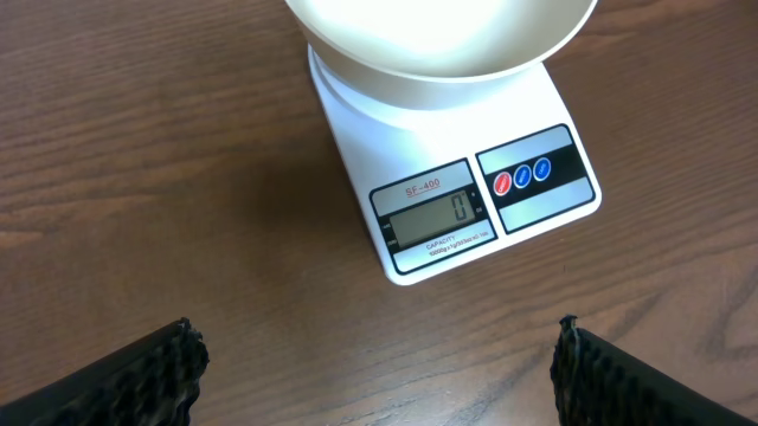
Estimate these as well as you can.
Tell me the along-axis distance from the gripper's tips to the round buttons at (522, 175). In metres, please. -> 0.162 metres
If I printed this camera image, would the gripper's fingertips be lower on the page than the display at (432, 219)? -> yes
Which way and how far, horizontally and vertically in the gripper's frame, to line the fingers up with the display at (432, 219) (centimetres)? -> right by 3.2 centimetres and down by 3.6 centimetres
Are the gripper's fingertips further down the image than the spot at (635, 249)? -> yes
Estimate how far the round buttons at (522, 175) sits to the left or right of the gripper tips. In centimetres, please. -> right by 9.1 centimetres
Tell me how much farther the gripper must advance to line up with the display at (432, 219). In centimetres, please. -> 14.2 centimetres
